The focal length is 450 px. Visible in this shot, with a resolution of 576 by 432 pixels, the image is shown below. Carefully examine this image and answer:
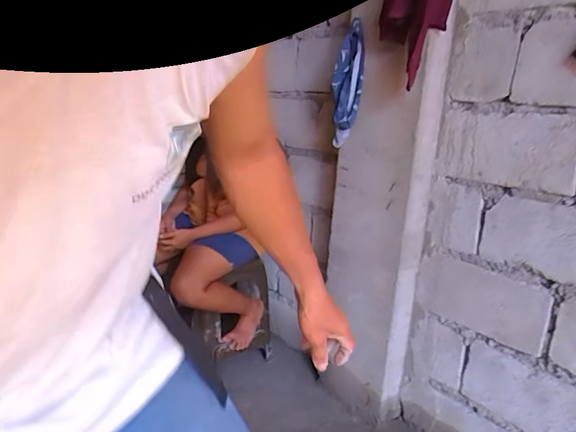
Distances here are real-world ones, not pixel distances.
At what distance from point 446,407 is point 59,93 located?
1.511 metres

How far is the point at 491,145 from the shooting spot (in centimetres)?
125.0

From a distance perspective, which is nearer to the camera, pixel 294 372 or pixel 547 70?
pixel 547 70

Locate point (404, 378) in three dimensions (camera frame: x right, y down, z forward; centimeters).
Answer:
(39.2, 54.4, 151.1)

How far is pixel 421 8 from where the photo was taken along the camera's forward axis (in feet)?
3.754

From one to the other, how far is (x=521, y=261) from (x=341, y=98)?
70.5 cm

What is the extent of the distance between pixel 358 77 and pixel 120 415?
1.196m

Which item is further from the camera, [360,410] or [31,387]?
[360,410]

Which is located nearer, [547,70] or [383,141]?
[547,70]

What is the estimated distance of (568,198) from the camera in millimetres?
1102

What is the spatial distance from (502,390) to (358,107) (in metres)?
0.942

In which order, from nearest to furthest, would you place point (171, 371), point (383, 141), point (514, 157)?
point (171, 371) → point (514, 157) → point (383, 141)

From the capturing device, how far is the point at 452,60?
1290mm

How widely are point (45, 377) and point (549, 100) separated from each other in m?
1.196

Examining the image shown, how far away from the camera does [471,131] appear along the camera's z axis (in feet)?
4.229

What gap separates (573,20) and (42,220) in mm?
1234

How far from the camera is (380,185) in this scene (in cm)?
138.3

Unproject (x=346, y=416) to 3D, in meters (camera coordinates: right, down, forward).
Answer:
(0.210, 0.728, 1.631)

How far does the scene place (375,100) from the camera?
53.72 inches

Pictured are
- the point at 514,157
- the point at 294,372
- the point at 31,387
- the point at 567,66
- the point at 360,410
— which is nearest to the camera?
the point at 31,387

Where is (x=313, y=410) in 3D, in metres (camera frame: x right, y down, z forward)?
(0.098, 0.734, 1.698)

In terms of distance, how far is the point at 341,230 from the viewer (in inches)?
60.78

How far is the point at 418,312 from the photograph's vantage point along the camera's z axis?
1.477 m
